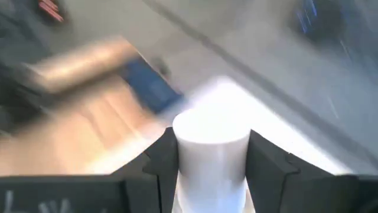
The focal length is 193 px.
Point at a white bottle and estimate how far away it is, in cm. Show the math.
Position in the image: (211, 150)
Endpoints: (179, 158), (245, 158)
Size in the image = 245 - 179 = 66 px
Real size ≈ 3.0 cm
Depth = focal length * real size / size in the image = 193 * 3.0 / 66 = 8.8 cm
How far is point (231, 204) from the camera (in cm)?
9.1
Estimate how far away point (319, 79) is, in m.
1.790
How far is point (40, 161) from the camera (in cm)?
45.6
